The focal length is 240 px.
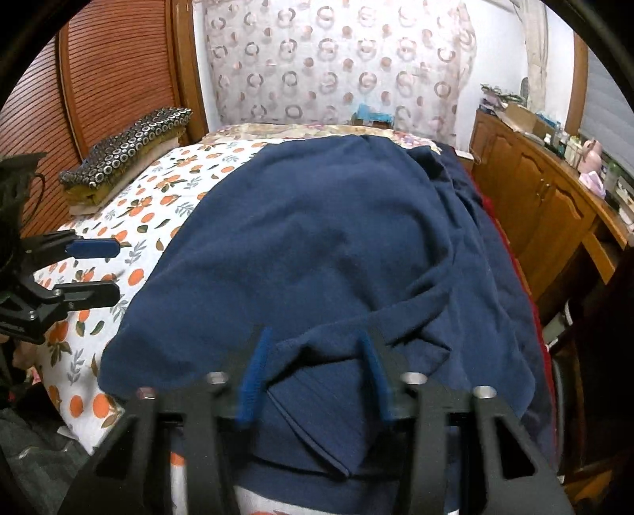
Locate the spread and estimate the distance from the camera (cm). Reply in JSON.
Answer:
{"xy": [167, 190], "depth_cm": 36.8}

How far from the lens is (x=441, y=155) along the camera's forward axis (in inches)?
41.64

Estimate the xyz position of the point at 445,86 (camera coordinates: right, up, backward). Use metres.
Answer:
(1.013, 1.424, -1.297)

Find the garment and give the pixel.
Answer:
(317, 238)

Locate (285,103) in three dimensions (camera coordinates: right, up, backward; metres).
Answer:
(-0.246, 1.424, -1.741)

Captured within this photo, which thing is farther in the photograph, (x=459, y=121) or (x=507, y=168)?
(x=459, y=121)

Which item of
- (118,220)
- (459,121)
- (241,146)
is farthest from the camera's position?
(459,121)

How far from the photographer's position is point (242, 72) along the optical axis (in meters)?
1.55

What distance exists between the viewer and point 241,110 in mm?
1840

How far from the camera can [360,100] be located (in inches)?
63.59

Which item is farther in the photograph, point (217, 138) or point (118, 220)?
point (217, 138)

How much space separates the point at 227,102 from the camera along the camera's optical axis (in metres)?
1.78

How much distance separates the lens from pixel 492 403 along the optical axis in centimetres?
5.7

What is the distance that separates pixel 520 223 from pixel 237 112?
7.792ft

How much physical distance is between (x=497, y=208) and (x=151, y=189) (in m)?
1.79

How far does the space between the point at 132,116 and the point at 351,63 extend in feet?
5.20

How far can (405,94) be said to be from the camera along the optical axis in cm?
147.1

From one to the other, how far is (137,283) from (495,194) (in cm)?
187.4

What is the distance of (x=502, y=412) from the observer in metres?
0.05
